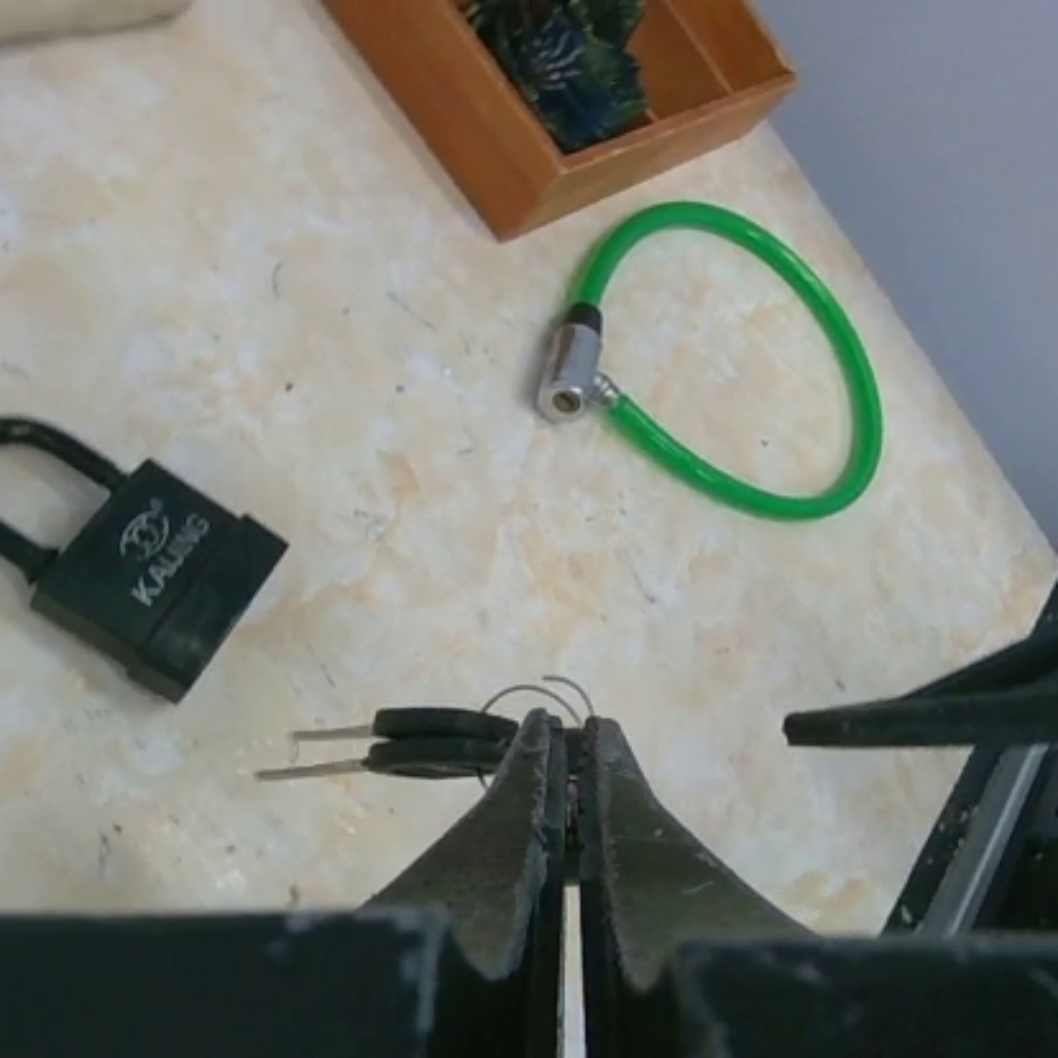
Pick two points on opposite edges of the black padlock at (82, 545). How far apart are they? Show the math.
Actual span ≈ 4.4 cm
Edge pixels: (38, 610), (131, 475)
Apparent span = sqrt((131 - 38)^2 + (610 - 475)^2) = 164 px
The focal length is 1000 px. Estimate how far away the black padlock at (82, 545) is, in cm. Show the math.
Depth = focal length * actual span / apparent span = 1000 * 4.4 / 164 = 26.8 cm
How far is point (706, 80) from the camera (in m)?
0.522
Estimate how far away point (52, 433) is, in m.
0.280
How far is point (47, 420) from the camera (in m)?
0.294
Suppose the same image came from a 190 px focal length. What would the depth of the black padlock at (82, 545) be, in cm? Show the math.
Depth = focal length * actual span / apparent span = 190 * 4.4 / 164 = 5.1 cm
